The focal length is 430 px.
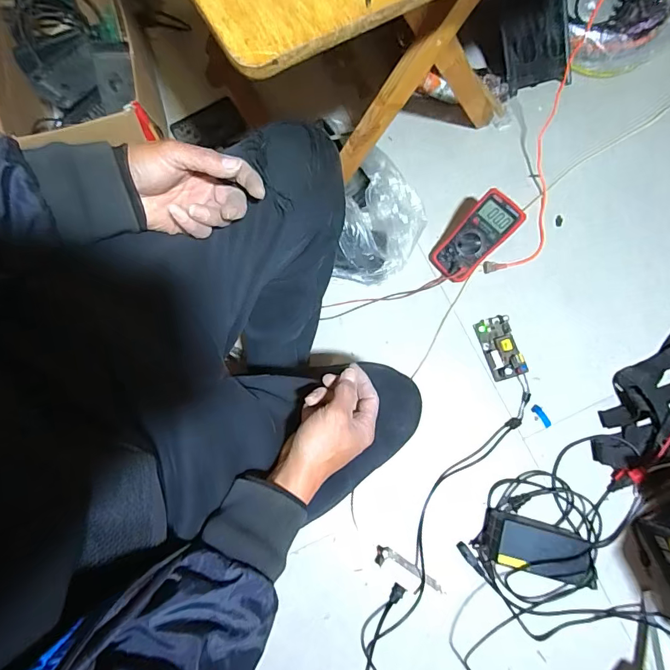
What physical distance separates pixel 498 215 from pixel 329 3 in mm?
537

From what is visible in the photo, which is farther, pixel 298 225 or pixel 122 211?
pixel 298 225

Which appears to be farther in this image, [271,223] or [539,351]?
[539,351]

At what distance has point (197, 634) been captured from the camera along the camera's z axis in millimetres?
321

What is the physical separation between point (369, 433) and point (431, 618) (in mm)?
516

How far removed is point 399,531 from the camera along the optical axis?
2.648 feet

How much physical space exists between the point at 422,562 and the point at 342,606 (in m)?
0.166

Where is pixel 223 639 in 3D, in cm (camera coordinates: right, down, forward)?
(-8.7, 23.6, 33.0)

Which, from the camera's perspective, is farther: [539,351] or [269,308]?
[539,351]

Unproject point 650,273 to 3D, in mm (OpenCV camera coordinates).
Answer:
(677, -131, 914)

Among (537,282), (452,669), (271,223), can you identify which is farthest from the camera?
(537,282)

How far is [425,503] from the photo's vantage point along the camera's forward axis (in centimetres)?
82.2

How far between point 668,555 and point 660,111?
3.130ft

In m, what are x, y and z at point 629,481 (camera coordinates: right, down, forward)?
(0.556, 0.278, 0.804)

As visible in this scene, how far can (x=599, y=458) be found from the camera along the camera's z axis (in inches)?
32.39

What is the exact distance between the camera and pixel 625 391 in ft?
2.716

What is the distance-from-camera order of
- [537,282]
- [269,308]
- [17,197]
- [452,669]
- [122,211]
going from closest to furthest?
[17,197], [122,211], [269,308], [452,669], [537,282]

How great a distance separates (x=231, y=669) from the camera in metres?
0.332

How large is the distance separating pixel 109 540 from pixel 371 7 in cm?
50.7

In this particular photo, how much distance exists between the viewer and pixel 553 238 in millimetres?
927

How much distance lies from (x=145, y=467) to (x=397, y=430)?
33.1cm

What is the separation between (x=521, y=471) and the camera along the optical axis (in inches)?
32.42

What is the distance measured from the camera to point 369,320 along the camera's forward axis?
2.945 feet
